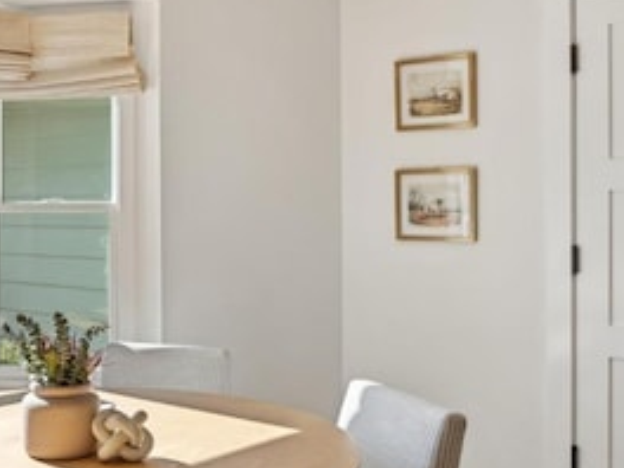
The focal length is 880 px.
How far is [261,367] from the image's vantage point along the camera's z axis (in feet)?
11.6

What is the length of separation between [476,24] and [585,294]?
1.14m

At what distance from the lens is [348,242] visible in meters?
3.99

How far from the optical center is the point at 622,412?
346cm

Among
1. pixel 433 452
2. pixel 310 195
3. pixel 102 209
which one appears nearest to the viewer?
pixel 433 452

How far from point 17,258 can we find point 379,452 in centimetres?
165

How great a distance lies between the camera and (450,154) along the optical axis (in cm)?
374

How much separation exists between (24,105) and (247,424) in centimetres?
169

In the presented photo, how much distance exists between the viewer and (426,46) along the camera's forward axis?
376 centimetres

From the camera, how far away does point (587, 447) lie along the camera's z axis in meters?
3.52

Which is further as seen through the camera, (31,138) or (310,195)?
(310,195)

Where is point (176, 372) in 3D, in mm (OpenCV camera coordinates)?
(-425, 429, 2709)

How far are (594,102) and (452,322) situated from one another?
1.02 metres

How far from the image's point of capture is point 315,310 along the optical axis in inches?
151

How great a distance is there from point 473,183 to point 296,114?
2.53 ft

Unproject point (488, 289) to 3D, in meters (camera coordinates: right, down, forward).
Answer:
(0.69, 0.22, 3.68)

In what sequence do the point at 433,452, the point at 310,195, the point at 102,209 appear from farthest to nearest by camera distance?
the point at 310,195
the point at 102,209
the point at 433,452

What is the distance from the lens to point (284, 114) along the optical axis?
3.65 metres

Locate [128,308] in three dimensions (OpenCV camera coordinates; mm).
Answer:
(-669, 272, 3151)

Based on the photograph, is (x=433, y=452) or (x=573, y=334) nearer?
(x=433, y=452)

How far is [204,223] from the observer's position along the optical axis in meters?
3.27

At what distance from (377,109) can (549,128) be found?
0.74 m
